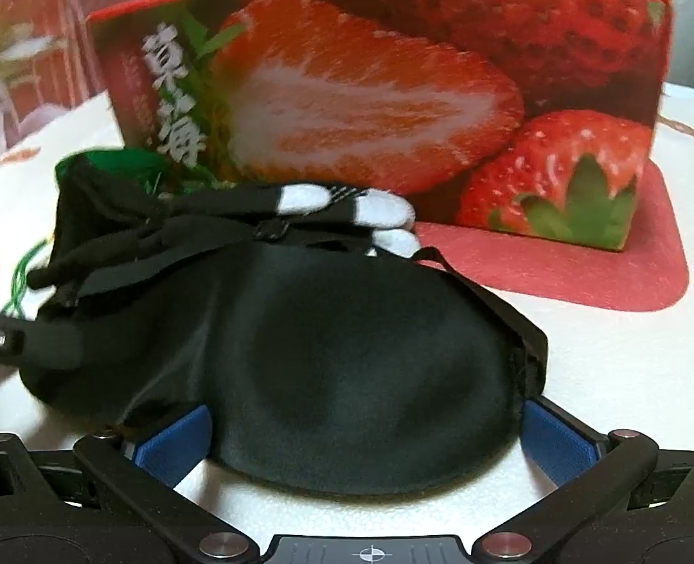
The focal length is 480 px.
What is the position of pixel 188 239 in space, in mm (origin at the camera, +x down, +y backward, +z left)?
(-17, -191, 66)

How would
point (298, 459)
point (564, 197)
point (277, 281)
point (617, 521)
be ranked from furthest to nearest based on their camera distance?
point (564, 197)
point (277, 281)
point (298, 459)
point (617, 521)

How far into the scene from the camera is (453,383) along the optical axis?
0.493 ft

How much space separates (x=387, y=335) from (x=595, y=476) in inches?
3.66

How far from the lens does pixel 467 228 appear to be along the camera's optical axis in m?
0.235

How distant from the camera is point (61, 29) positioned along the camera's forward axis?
0.459 m

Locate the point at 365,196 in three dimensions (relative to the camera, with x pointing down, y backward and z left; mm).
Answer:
(-40, -223, -9)

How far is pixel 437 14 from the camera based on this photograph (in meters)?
0.169

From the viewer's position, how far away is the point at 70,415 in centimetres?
17.2

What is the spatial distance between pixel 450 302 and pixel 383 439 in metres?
0.055

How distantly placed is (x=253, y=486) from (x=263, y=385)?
3.4cm

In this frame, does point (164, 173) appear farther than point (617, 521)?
Yes

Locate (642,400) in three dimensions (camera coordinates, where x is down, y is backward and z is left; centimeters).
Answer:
(4.3, -14.8, -10.8)

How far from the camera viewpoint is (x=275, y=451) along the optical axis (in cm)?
14.1

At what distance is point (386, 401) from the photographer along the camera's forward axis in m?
0.148

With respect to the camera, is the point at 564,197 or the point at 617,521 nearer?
the point at 617,521

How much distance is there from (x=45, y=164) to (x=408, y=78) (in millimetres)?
377

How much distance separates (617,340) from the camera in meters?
0.171

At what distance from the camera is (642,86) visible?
154mm

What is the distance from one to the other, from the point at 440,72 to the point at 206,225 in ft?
0.387

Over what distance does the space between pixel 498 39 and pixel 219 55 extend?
0.443ft

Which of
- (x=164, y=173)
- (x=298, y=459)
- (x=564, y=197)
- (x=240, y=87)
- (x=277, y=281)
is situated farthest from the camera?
(x=164, y=173)

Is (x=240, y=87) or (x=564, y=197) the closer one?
(x=564, y=197)
